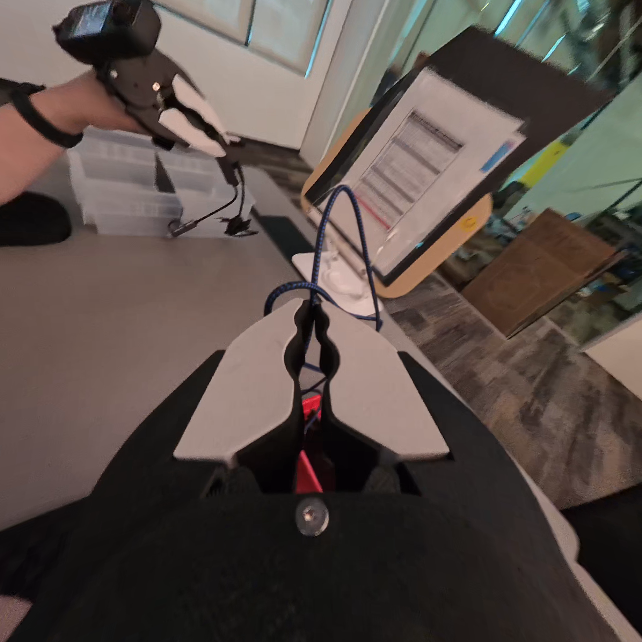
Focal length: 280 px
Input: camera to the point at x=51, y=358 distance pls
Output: 342 mm
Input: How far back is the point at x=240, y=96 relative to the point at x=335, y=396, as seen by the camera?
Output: 2657 mm
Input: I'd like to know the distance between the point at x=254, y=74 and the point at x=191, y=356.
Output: 3326 mm
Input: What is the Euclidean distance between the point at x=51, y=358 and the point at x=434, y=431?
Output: 455 mm
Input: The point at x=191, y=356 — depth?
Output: 424 mm
